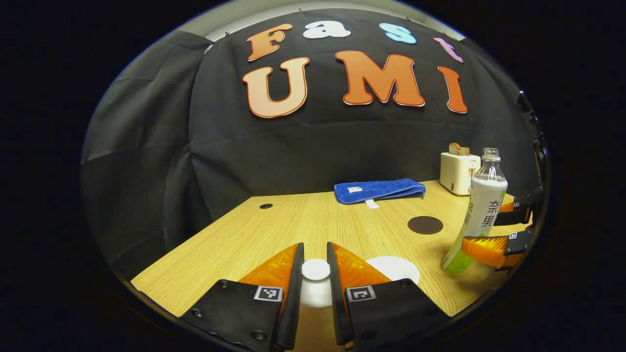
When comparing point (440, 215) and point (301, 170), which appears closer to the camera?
point (440, 215)

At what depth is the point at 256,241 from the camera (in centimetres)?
35.1

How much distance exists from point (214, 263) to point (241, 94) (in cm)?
76.8

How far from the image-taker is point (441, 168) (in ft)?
1.647

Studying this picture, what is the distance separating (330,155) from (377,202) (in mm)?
285

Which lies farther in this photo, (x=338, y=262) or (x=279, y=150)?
(x=279, y=150)

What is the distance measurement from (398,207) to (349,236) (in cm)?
22.2

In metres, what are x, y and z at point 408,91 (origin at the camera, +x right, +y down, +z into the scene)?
(0.400, -0.424, 0.467)

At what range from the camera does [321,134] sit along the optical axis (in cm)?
61.2

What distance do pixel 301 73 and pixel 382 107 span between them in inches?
14.94

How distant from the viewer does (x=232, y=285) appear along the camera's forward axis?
0.060 m

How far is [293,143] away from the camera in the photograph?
2.098ft

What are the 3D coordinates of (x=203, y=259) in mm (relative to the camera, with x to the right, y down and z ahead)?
(-245, 203, 240)

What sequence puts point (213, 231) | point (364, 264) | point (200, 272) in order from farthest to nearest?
point (213, 231)
point (200, 272)
point (364, 264)

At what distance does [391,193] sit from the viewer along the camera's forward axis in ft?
1.654

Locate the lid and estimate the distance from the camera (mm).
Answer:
[316, 269], 100 mm

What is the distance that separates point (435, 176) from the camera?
0.591 meters

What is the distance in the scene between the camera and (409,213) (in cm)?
38.4
